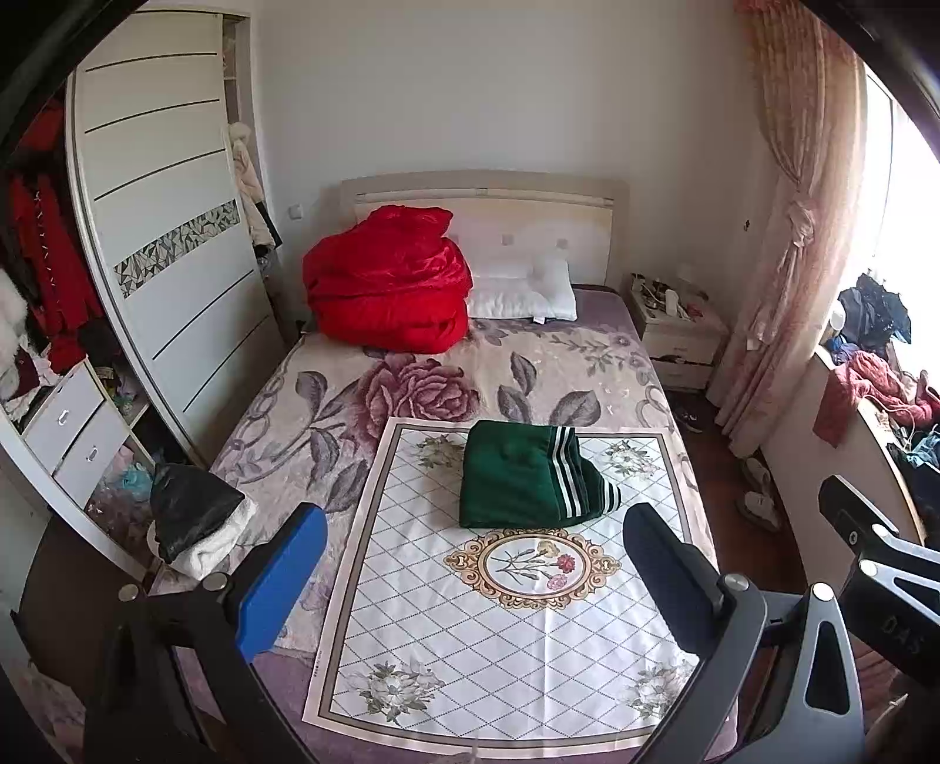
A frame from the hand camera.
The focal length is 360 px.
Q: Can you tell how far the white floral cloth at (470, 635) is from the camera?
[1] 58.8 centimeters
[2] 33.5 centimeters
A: [1]
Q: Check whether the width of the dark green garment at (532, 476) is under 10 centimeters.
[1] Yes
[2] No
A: [2]
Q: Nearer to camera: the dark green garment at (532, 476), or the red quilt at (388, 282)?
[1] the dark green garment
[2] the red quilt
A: [1]
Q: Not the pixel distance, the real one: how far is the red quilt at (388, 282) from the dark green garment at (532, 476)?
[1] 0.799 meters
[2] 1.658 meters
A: [1]
